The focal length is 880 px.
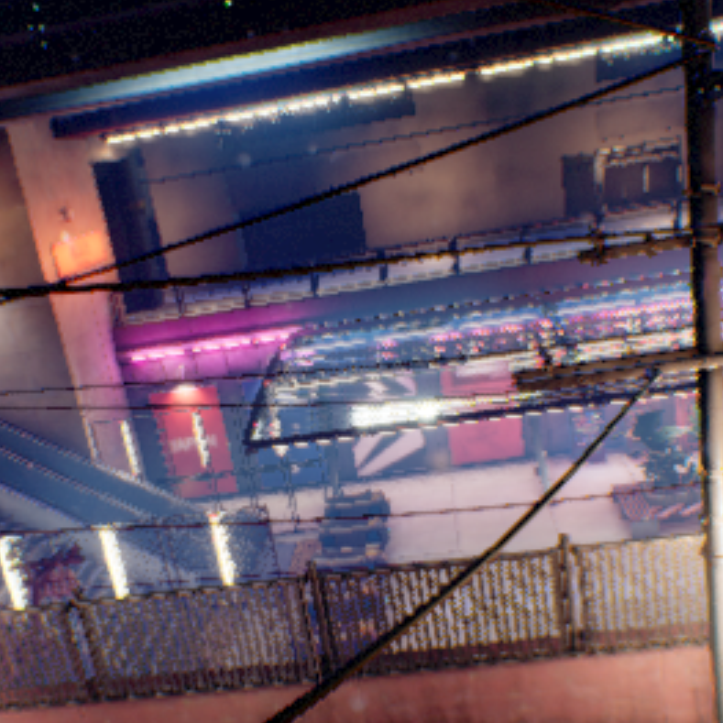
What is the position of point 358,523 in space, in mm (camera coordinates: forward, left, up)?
(26576, 139, -5030)

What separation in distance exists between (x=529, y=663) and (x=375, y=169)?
145ft

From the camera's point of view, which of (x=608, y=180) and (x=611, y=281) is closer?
(x=611, y=281)

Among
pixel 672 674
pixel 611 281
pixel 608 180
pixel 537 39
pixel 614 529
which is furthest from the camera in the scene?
pixel 608 180

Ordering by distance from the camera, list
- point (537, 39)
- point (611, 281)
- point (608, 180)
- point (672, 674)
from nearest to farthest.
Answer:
1. point (672, 674)
2. point (537, 39)
3. point (611, 281)
4. point (608, 180)

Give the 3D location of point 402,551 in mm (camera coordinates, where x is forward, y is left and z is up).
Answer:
(26978, -1222, -5958)

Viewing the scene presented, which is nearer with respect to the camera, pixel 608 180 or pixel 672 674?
pixel 672 674

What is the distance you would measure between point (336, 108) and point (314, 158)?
10.1 feet

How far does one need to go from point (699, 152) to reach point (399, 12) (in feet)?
24.0

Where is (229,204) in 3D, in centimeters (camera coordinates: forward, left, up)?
(5140, 777, 889)

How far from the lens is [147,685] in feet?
29.4

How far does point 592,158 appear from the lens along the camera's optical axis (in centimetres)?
5001

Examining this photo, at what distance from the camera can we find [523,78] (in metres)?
49.0

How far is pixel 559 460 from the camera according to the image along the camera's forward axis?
32150 millimetres

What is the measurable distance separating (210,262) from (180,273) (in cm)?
198

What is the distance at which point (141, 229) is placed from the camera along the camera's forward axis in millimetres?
40793

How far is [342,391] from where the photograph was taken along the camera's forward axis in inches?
1264

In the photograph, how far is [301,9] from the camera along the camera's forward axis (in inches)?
503

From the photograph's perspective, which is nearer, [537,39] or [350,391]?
[537,39]

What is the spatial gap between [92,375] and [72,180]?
22.7 ft

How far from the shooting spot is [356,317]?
31449 mm

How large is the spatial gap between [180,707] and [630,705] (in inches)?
183

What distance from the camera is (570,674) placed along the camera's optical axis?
8.70m
